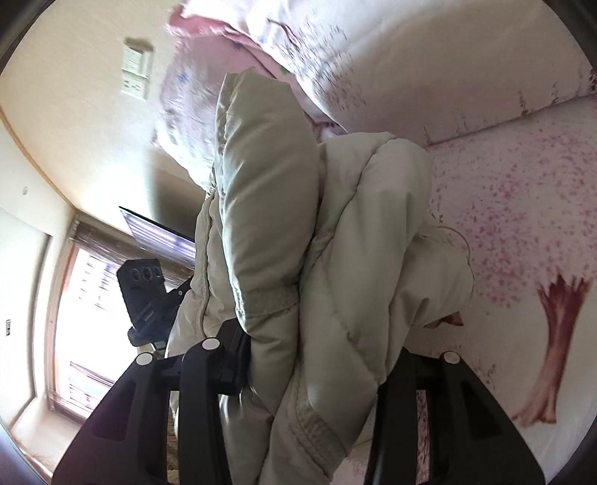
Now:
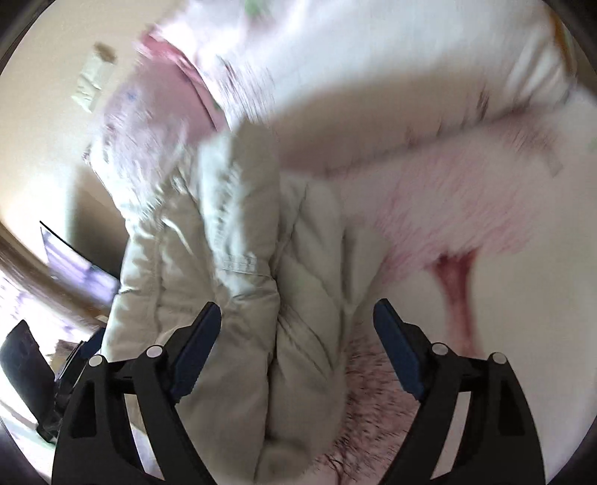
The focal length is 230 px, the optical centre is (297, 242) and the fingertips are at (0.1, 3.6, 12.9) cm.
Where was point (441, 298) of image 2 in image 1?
[547, 336]
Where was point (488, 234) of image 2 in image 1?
out of view
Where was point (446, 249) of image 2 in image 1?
[565, 271]
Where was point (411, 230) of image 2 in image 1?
[529, 238]
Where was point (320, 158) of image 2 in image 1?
[418, 125]
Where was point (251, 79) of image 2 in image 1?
[318, 39]
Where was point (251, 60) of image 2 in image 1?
[313, 19]
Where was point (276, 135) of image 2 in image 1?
[361, 100]
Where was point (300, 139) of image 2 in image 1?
[392, 104]
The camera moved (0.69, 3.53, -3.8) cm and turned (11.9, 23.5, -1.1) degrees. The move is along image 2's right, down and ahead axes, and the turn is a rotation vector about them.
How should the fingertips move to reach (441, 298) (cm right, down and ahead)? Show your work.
Same point in image 1: (547, 336)
Lens distortion: too large to triangulate
Depth ≈ 14.2 cm
Right of the camera ≈ 10.6 cm
Down from the camera ≈ 4.2 cm
Offset = (right, down, depth) - fingertips = (10.6, 4.2, 14.2) - (0.1, 3.6, 12.9) = (10.5, 0.6, 1.3) cm
Between the fingers? no
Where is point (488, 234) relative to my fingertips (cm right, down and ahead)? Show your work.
Same point in image 1: out of view, so can't triangulate
Depth ≈ 13.9 cm
Right of the camera ≈ 15.6 cm
Down from the camera ≈ -0.6 cm
Offset = (right, down, depth) - fingertips = (15.6, -0.6, 13.9) - (0.1, 3.6, 12.9) = (15.5, -4.2, 1.0) cm
Between the fingers? no
